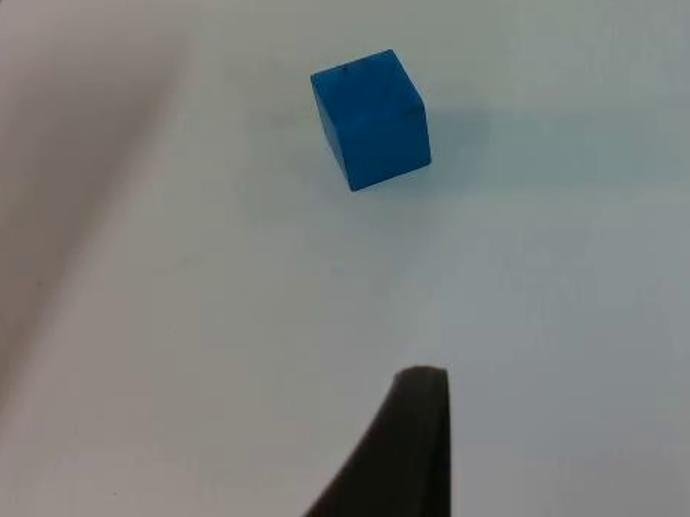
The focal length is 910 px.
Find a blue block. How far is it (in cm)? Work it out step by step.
Location: (371, 119)
Edge pixels: (355, 61), (394, 177)
Size in pixels = √((394 - 355)² + (177 - 61)²) = 122 px
Physical size ≈ 6.8 cm
Distance = focal length · physical size / size in pixels = 910 · 6.8 / 122 = 50.7 cm
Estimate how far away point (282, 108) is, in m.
0.555
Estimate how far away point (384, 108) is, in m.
0.480
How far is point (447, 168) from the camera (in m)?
0.516
